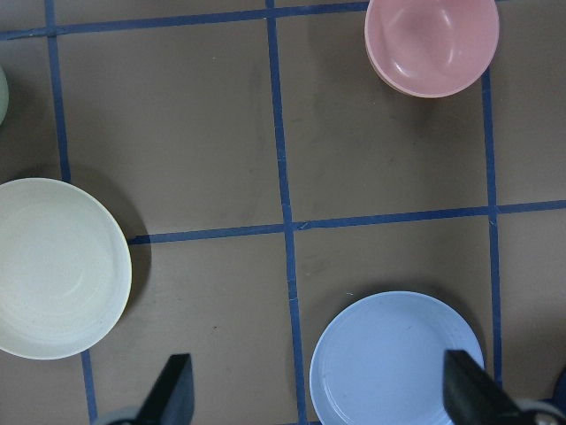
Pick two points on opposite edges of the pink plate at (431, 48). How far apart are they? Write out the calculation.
True size ≈ 13.0 cm
Opposite edges: (366, 48), (495, 48)
Size in pixels = 495 − 366 = 129 px
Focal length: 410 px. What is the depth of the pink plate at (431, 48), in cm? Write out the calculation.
Depth = focal length × true size ÷ size in pixels = 410 × 13.0 ÷ 129 = 41.3 cm
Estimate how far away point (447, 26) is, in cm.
45.1
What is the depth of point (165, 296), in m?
0.474
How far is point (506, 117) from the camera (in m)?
0.469
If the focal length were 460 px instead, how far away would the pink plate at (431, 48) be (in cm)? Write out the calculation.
Depth = focal length × true size ÷ size in pixels = 460 × 13.0 ÷ 129 = 46.4 cm
